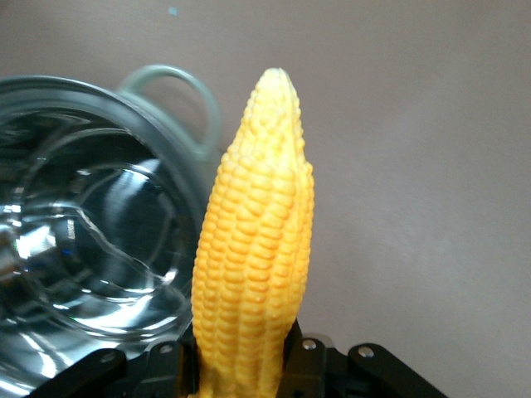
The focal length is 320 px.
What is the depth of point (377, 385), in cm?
9.5
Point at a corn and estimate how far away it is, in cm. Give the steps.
Pixel: (253, 250)
Opposite edges: (202, 229), (310, 241)
Apparent size = √((310 - 202)² + (241 - 229)²) = 109 px
True size ≈ 3.9 cm
Depth = focal length · true size / apparent size = 320 · 3.9 / 109 = 11.4 cm
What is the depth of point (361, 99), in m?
0.313
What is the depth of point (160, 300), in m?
0.320
